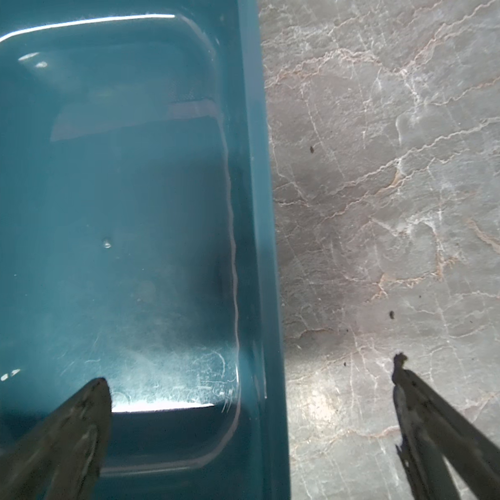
### Please give the three-axis offset from the jaws to the teal tub at (96, 195). (Unit: m)
0.082 left, 0.043 up, 0.080 forward

